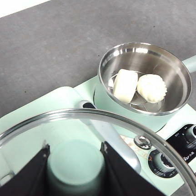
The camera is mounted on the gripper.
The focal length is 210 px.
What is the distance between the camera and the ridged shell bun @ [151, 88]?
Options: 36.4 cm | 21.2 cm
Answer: 36.4 cm
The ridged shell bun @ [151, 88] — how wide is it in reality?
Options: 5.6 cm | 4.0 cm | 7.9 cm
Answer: 5.6 cm
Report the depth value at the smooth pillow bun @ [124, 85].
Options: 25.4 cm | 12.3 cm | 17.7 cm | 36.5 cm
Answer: 36.5 cm
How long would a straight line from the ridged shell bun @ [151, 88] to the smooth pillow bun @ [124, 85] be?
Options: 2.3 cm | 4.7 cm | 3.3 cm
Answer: 4.7 cm
